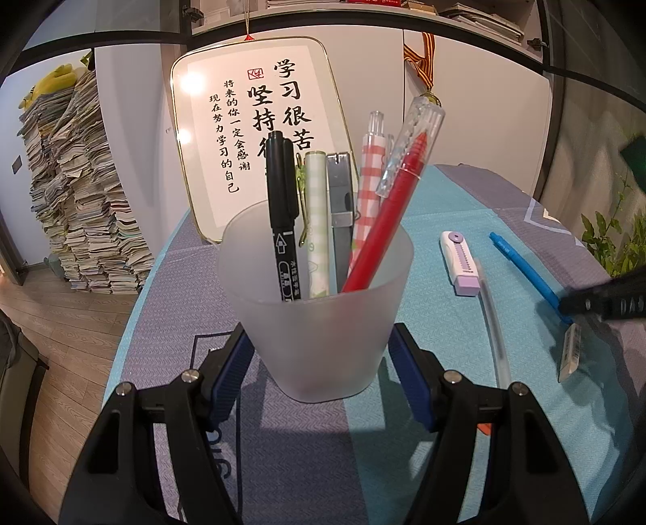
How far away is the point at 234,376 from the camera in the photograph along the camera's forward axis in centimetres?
8.6

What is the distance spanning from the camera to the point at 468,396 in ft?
0.20

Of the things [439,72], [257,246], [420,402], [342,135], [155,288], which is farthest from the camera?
[439,72]

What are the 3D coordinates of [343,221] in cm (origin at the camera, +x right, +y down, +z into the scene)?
(0.8, -1.8, 10.3)

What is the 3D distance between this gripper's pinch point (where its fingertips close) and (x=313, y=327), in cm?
5.9

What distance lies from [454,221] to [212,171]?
0.28 m

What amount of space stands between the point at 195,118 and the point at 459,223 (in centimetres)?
32.4

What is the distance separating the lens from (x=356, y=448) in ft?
0.34

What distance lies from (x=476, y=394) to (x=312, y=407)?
0.09m

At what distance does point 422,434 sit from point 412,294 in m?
0.11

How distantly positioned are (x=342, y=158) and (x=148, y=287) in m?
0.22

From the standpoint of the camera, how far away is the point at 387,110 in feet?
1.60

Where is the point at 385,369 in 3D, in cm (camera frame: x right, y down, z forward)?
(3.8, 6.6, 14.2)

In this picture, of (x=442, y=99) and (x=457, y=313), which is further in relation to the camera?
(x=442, y=99)

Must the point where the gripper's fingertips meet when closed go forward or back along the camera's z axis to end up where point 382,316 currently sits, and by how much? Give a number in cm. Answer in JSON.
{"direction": "back", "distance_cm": 4.7}

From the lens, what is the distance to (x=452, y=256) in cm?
19.9

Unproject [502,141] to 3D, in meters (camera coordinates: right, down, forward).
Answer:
(0.519, -0.356, 0.515)

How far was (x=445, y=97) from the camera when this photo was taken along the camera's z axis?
0.46 meters

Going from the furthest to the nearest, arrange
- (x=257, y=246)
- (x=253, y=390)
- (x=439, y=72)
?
(x=439, y=72) > (x=253, y=390) > (x=257, y=246)

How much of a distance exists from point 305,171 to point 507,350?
0.18m

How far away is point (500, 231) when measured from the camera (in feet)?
0.82

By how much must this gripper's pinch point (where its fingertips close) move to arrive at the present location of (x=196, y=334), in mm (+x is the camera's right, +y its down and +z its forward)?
(-97, 19, 34)

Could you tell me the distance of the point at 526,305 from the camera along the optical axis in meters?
0.16

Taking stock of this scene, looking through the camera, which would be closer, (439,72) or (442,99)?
(439,72)

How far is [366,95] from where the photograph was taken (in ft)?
1.53

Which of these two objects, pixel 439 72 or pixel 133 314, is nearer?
pixel 133 314

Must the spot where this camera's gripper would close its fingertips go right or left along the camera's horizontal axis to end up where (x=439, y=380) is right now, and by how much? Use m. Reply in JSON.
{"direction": "right", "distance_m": 0.040}
